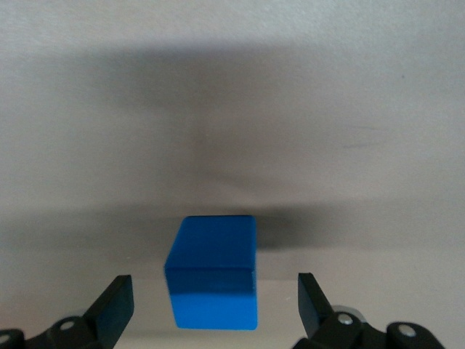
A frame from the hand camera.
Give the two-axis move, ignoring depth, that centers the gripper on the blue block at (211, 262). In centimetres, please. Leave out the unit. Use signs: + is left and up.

[+0.2, +1.5]

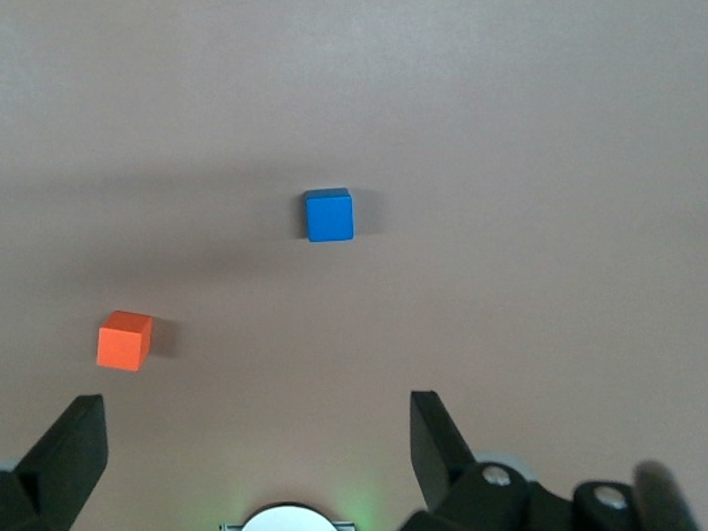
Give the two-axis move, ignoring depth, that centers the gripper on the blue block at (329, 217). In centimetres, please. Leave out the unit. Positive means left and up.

[-5.5, +0.8]

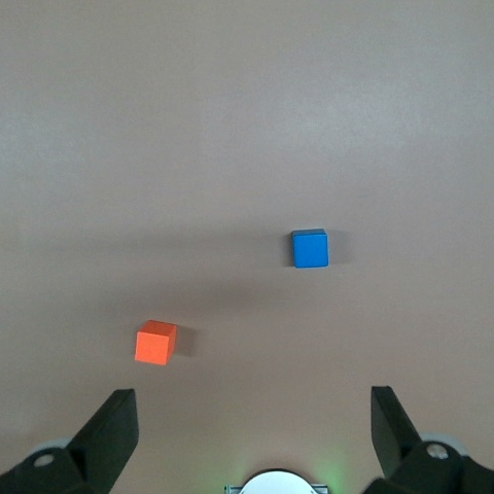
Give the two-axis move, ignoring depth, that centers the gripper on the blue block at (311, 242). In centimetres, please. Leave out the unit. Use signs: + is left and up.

[-5.9, +2.0]

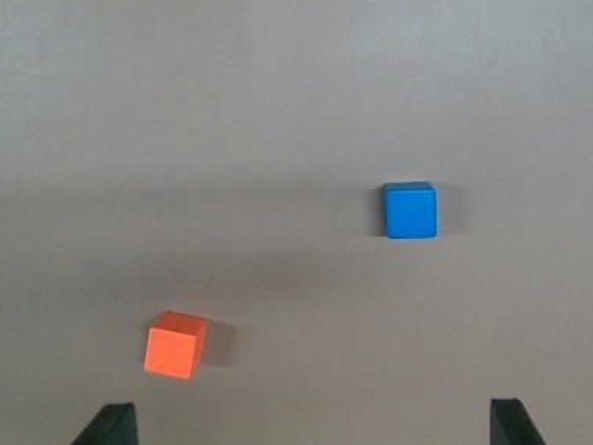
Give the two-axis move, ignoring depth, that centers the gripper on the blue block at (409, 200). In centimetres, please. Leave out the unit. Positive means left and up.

[-7.0, +0.1]

